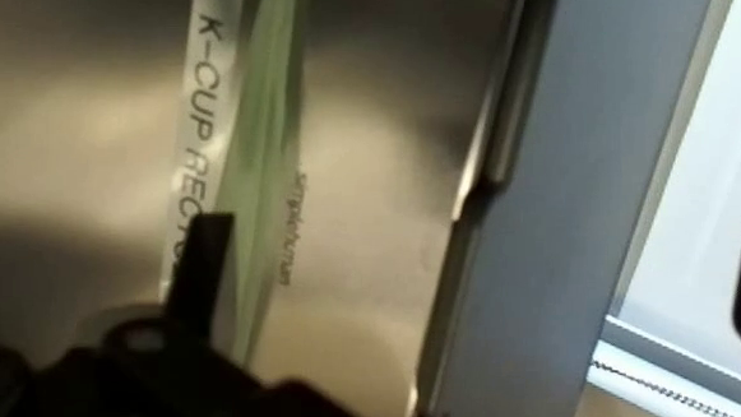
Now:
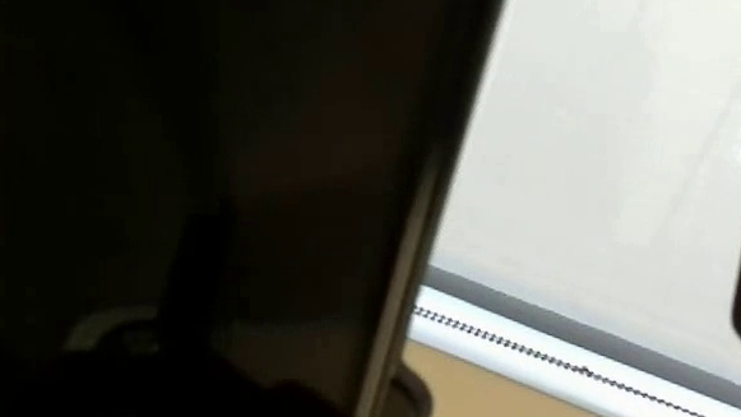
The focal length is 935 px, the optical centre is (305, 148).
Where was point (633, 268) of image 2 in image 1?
out of view
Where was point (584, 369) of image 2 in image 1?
out of view
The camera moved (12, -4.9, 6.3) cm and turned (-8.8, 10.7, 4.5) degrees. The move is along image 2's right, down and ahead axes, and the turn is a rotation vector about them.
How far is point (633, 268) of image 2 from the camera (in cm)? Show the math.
Match in image 1: out of view, so can't triangulate
Estimated depth ≈ 73.7 cm
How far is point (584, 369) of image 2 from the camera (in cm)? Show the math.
Match in image 1: out of view, so can't triangulate
Estimated depth ≈ 72.3 cm
